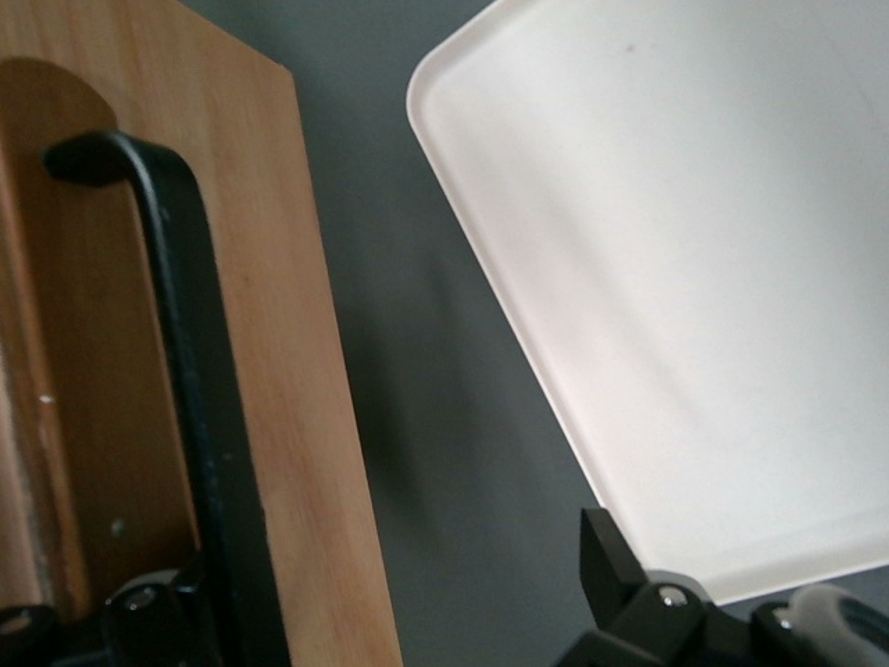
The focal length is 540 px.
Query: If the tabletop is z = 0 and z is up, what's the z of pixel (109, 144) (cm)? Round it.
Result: 27 centimeters
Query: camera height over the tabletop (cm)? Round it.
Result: 35 centimeters
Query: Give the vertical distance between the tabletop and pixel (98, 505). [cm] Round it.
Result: 27 centimeters
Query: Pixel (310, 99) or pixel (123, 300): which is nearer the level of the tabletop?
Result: pixel (310, 99)
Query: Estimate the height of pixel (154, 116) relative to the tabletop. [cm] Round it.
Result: 23 centimeters
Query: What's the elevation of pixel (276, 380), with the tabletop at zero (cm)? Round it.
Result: 21 centimeters
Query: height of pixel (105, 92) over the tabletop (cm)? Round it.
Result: 25 centimeters
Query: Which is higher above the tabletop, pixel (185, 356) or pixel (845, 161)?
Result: pixel (185, 356)
